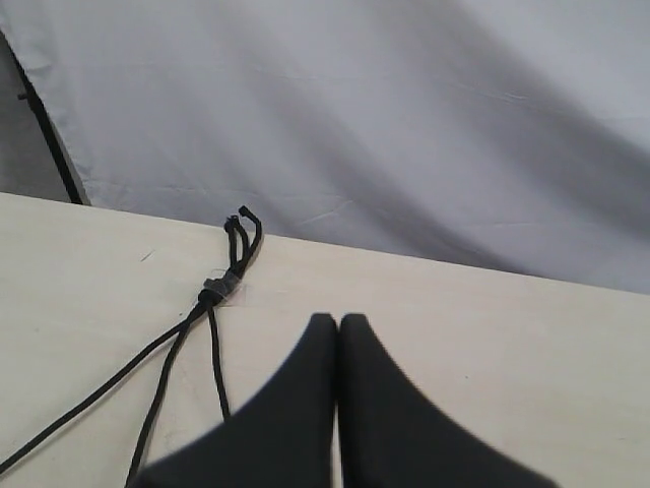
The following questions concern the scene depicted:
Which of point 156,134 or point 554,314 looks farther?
point 156,134

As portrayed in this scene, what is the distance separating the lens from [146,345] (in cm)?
50.7

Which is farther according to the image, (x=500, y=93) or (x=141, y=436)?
(x=500, y=93)

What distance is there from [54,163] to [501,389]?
1.139 m

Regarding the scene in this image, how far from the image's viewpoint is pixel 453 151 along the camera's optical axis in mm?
842

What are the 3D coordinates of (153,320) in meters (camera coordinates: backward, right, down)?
(-0.532, -0.180, 0.102)

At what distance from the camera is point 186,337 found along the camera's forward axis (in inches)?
20.17

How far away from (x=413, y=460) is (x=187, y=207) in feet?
3.721

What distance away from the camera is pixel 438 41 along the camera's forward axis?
0.743 m

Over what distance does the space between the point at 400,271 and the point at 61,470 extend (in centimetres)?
37.6

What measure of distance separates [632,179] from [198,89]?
747mm

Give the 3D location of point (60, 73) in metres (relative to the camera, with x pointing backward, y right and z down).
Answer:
(-1.045, -0.545, -0.312)

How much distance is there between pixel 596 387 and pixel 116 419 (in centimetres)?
42.9

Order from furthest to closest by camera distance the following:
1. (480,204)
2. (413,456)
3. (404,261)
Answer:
(480,204), (404,261), (413,456)

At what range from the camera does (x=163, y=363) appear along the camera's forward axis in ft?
1.600

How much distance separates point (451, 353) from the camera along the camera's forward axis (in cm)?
48.9

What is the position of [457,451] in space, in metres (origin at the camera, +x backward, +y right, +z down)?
(-0.063, 0.017, 0.028)

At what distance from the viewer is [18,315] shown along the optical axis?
543mm

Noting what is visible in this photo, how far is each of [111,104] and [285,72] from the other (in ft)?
1.368

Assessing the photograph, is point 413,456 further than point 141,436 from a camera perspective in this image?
No

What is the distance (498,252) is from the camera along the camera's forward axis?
3.039ft

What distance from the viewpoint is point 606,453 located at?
0.408m

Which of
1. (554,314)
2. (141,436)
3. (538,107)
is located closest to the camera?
(141,436)
